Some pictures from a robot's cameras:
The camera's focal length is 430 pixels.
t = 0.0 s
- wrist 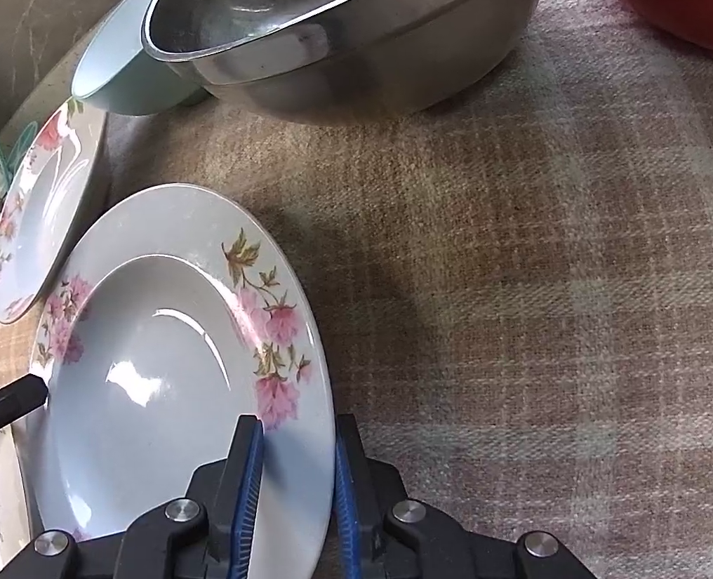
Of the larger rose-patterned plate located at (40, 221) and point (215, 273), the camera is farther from the larger rose-patterned plate located at (40, 221).
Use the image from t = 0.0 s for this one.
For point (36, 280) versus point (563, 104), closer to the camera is point (563, 104).
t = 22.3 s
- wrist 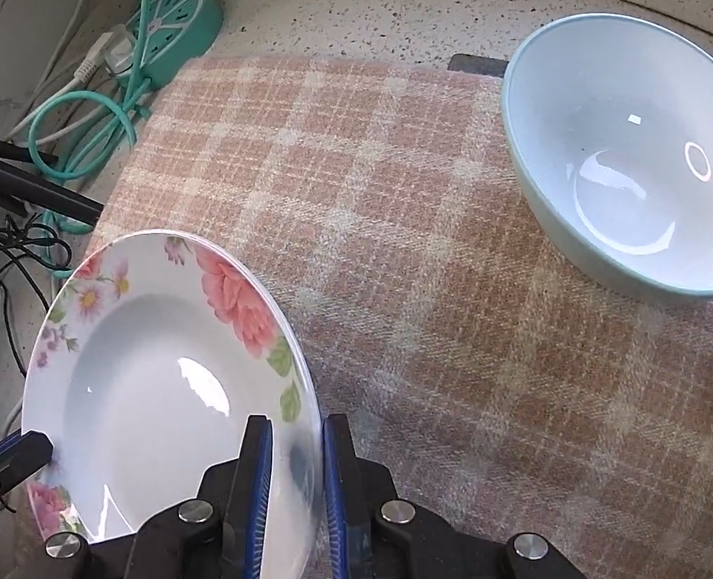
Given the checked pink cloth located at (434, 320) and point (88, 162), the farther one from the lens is point (88, 162).
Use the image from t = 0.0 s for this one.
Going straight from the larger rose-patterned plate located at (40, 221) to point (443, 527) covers 35 centimetres.
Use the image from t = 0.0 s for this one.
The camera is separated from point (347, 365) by 14 centimetres.
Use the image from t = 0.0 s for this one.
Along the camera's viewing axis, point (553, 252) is 12 centimetres out.
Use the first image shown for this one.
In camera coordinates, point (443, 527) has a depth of 7 centimetres.
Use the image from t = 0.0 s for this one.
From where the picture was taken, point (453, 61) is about 10 centimetres away.
